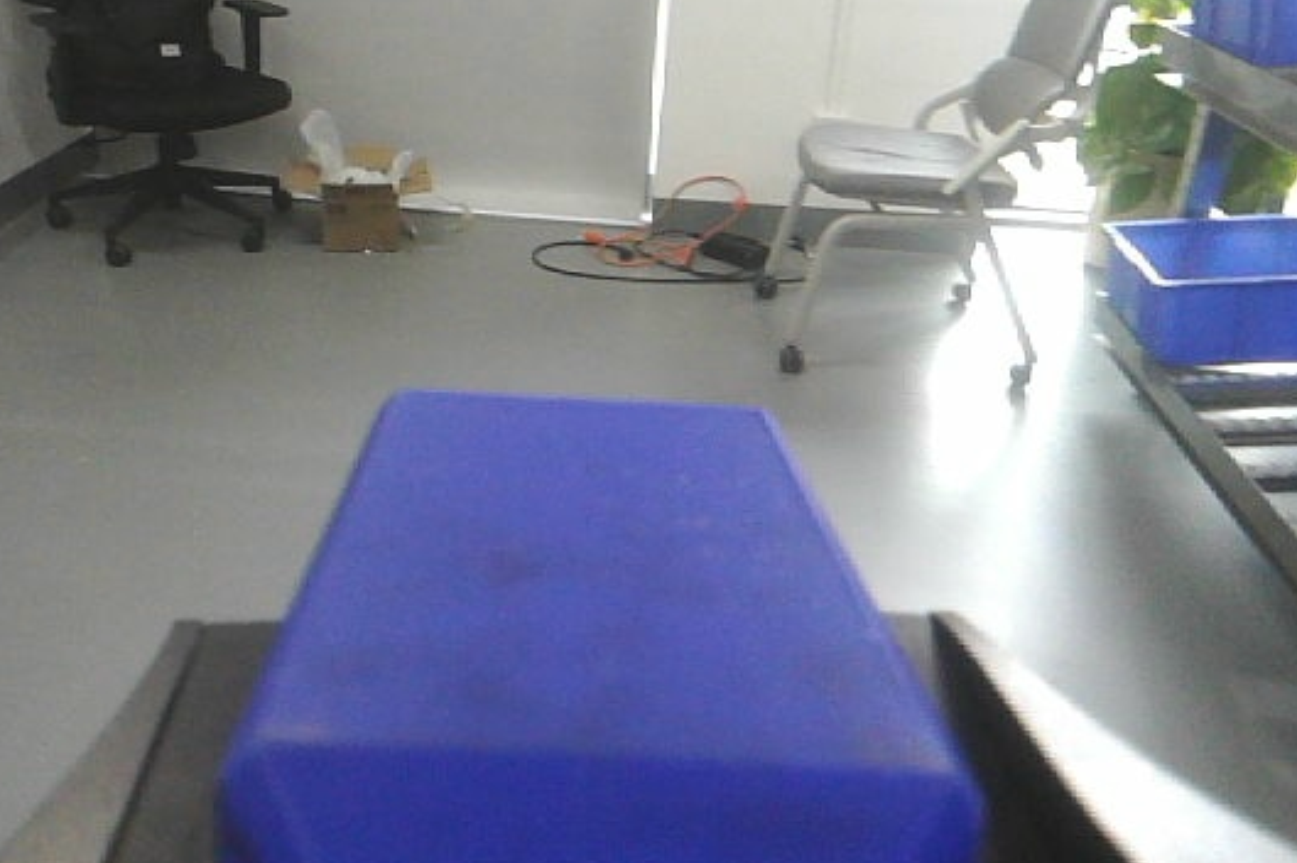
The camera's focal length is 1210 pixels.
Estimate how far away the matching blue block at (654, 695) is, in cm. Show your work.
Physical size ≈ 4.2 cm
Endpoints: (256, 695), (930, 695)
Apparent size = 930 - 256 = 674 px
Distance from the camera = focal length * physical size / apparent size = 1210 * 4.2 / 674 = 7.5 cm
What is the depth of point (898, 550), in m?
2.00
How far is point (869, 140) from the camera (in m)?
2.65
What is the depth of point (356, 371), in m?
2.50
